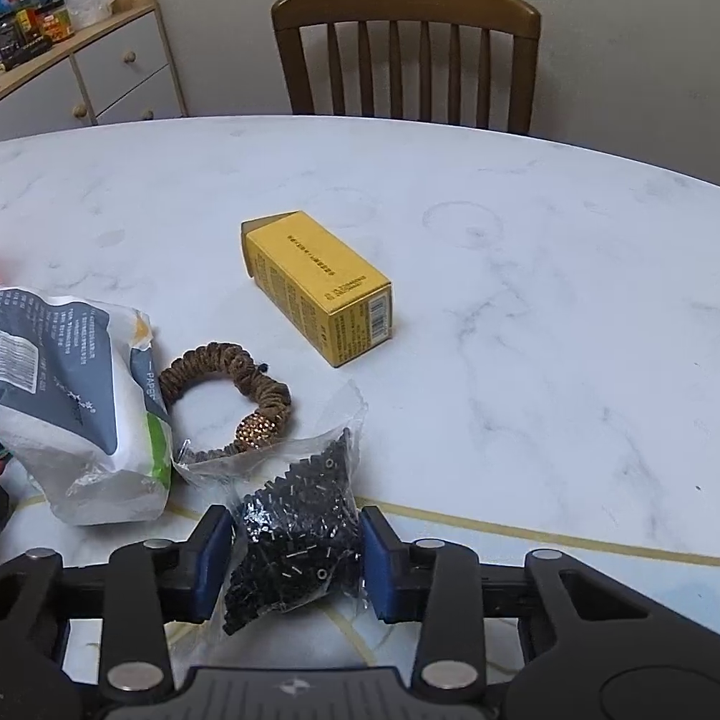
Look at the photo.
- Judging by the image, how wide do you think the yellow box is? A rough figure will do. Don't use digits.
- four centimetres
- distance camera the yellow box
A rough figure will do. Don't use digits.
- twenty-one centimetres
